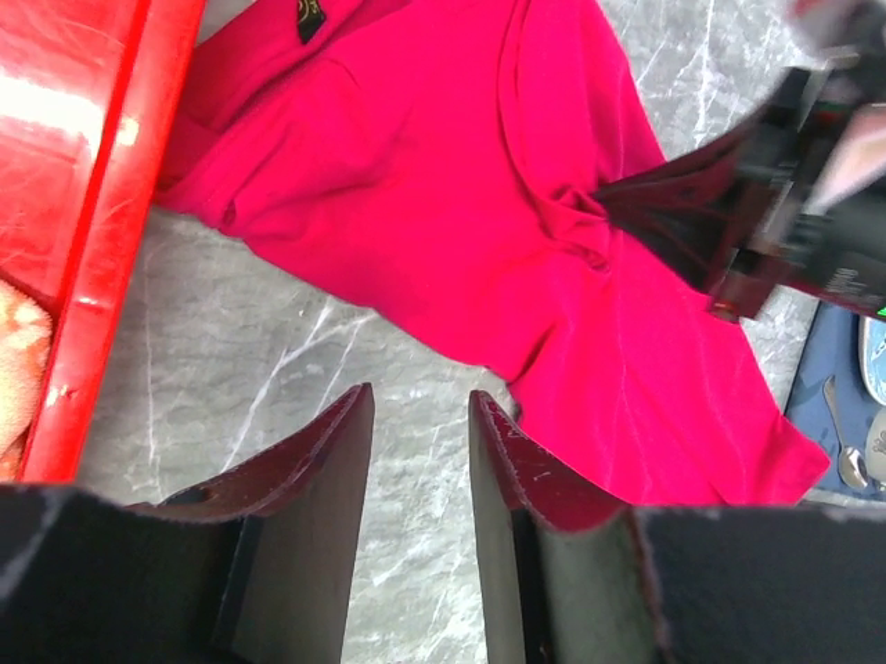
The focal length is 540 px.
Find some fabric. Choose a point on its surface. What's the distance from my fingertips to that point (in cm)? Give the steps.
Where the fingertips would meet: pixel (419, 400), depth ≈ 14.9 cm
Fabric: pixel (413, 158), depth ≈ 26.2 cm
Ahead = object depth - fingertip depth = 26.2 - 14.9 = 11.3 cm
Right of the fingertips ≈ -0.8 cm
Down from the fingertips ≈ -10.3 cm
Distance = √(ahead² + right² + down²) = √(11.3² + (-0.8)² + (-10.3)²) = 15.3 cm
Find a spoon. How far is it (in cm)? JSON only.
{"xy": [850, 462], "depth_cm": 55.9}
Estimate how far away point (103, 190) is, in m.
0.150
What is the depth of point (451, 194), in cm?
27.4
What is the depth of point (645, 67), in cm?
33.3
